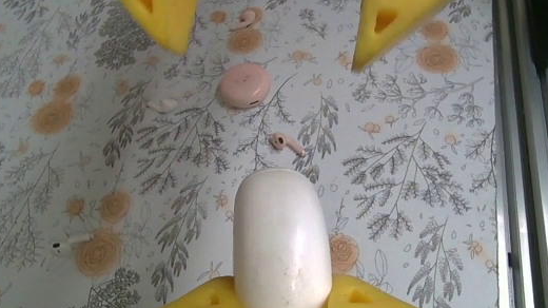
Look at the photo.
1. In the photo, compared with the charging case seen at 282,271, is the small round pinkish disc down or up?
Up.
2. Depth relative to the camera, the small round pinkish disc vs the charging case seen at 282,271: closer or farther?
Farther.
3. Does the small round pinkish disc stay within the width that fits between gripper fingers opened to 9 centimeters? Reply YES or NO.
YES.
